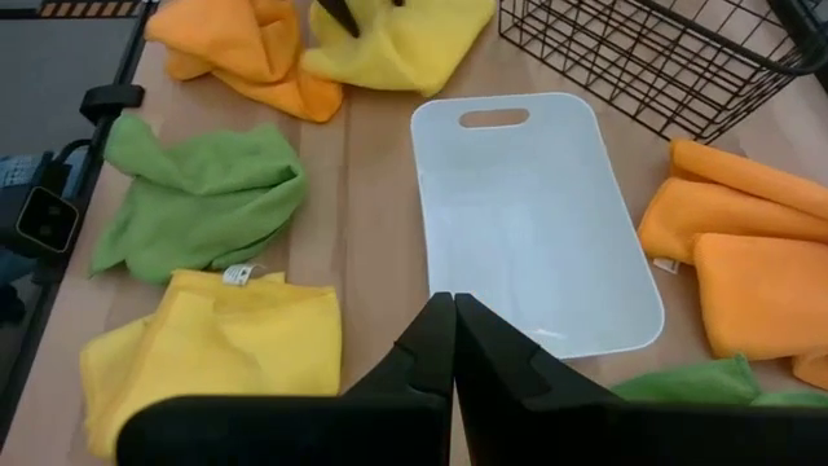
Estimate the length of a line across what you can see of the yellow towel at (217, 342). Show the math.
Real span: about 18.0 cm
Edges: (82, 381), (338, 309)
Apparent span = sqrt((338 - 82)^2 + (381 - 309)^2) = 266 px
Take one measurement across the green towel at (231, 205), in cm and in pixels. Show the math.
Real span: about 13.3 cm
Edges: (125, 197), (293, 210)
Apparent span = sqrt((293 - 125)^2 + (210 - 197)^2) = 169 px
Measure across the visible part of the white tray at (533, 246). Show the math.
Real span: about 15.2 cm
Edges: (426, 238), (628, 215)
Apparent span = sqrt((628 - 426)^2 + (238 - 215)^2) = 203 px
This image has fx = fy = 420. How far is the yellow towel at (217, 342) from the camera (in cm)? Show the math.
Depth = focal length * real span / apparent span = 420 * 18.0 / 266 = 28.4 cm
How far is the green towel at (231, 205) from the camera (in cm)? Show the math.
Depth = focal length * real span / apparent span = 420 * 13.3 / 169 = 33.1 cm
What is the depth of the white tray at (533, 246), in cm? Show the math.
Depth = focal length * real span / apparent span = 420 * 15.2 / 203 = 31.4 cm
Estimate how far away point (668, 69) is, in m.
0.436
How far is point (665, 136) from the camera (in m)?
0.395
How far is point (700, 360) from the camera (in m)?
0.306
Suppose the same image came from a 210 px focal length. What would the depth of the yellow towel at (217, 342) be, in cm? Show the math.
Depth = focal length * real span / apparent span = 210 * 18.0 / 266 = 14.2 cm
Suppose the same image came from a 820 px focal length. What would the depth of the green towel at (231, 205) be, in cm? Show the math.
Depth = focal length * real span / apparent span = 820 * 13.3 / 169 = 64.5 cm
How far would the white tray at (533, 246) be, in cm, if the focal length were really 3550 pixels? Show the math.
Depth = focal length * real span / apparent span = 3550 * 15.2 / 203 = 265.8 cm
